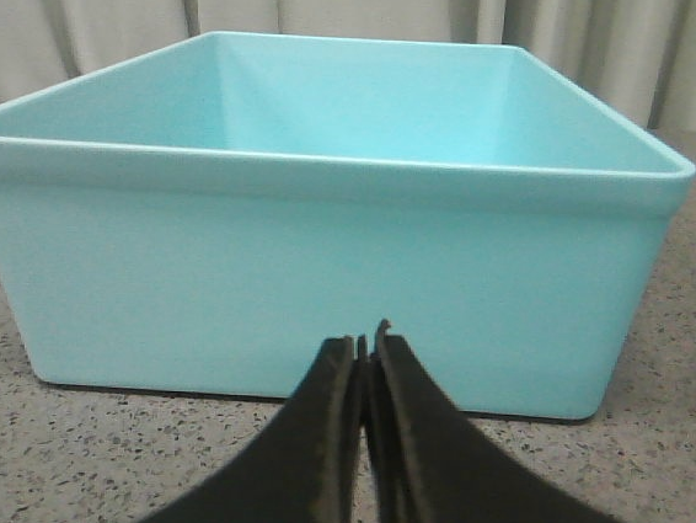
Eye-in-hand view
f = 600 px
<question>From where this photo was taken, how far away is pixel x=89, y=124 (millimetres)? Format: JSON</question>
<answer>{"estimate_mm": 272}</answer>
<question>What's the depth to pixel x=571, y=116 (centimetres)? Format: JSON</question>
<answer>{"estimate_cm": 29.7}</answer>
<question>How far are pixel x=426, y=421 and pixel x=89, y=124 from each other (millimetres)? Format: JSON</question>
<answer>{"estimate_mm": 241}</answer>
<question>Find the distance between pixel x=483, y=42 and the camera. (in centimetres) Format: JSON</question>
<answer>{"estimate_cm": 62.5}</answer>
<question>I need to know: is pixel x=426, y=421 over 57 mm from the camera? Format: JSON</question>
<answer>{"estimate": true}</answer>
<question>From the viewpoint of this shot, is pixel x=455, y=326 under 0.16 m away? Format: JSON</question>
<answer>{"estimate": false}</answer>
